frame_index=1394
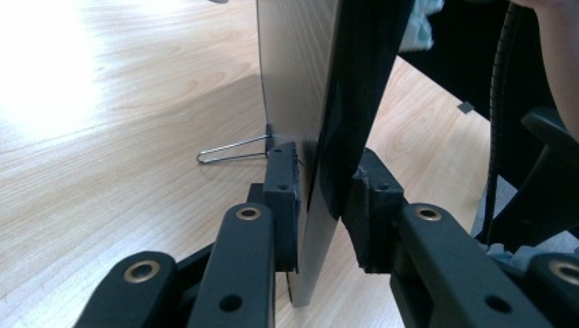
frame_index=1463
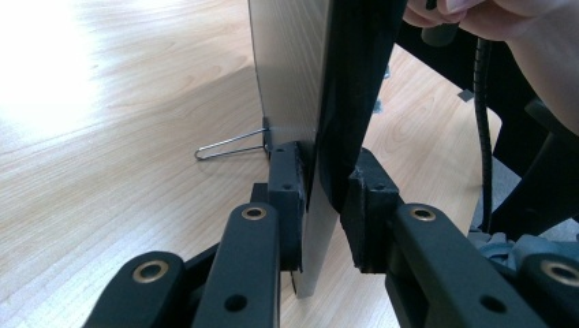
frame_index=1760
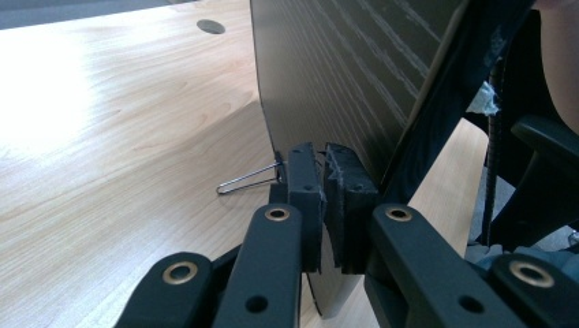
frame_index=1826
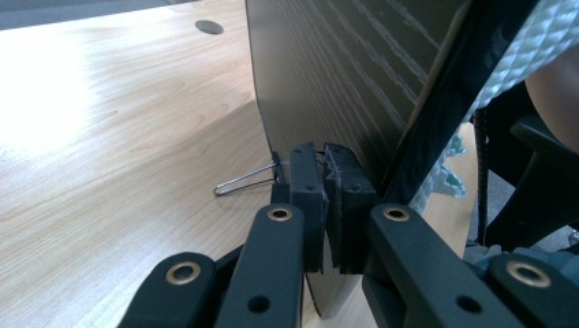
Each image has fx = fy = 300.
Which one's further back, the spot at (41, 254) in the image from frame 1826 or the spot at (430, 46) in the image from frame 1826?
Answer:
the spot at (41, 254) in the image from frame 1826
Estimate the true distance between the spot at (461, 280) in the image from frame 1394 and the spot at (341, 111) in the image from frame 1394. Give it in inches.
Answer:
1.7 inches
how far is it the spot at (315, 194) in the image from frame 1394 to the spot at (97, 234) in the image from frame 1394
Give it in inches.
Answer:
7.5 inches
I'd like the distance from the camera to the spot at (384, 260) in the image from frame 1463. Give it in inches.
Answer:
3.3 inches
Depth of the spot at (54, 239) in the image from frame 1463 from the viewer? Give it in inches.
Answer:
7.9 inches
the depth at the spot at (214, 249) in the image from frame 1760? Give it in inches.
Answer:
10.4 inches
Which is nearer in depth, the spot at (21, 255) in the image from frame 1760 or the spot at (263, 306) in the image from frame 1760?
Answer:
the spot at (263, 306) in the image from frame 1760
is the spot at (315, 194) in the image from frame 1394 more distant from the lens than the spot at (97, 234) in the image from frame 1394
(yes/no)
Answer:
no
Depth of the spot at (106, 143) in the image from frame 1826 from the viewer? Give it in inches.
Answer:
11.8 inches
